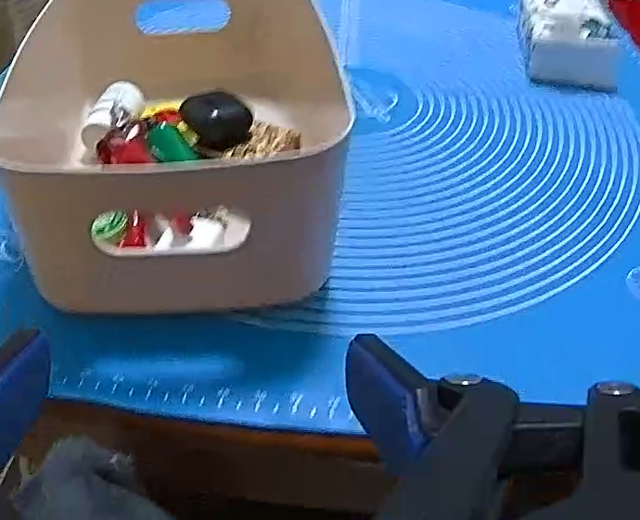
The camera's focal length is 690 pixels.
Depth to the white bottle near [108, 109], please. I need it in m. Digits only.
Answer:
0.511
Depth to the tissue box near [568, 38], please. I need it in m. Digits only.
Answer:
0.616
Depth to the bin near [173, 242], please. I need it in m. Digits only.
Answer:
0.379
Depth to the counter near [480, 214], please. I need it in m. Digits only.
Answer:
0.494
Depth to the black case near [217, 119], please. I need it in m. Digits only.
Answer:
0.463
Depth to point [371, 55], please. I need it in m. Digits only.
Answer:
0.683
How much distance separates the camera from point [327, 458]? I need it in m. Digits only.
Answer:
0.364
